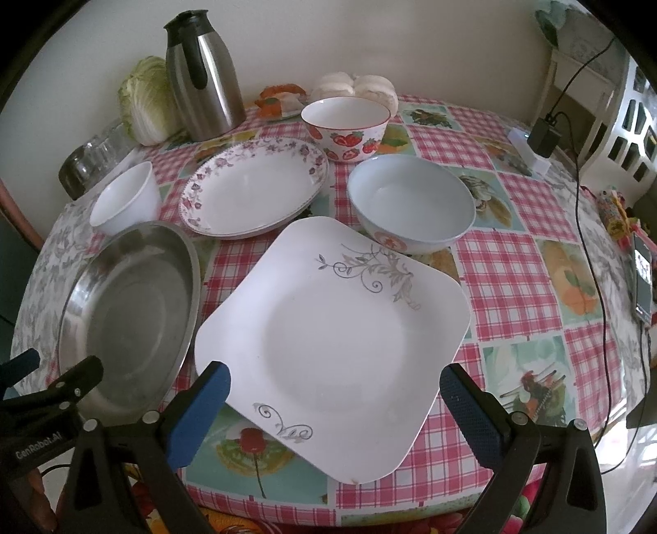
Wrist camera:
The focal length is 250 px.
Depth of the surface at (541, 248) from the viewer (cm)? Just the number. 23
Given the surface at (194, 377) and the surface at (203, 288), return the one closer to the camera. surface at (194, 377)
Camera-to-surface at (287, 312) range (cm)? Just the number. 20
Along the viewing direction, how far away is the surface at (232, 269) (cm)? Just the number. 23
